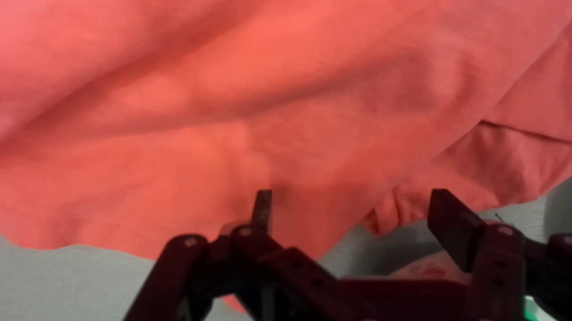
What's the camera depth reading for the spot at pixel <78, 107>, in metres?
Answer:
0.137
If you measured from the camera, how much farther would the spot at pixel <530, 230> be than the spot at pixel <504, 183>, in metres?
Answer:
0.028
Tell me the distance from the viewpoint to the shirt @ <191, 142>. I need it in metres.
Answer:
0.165
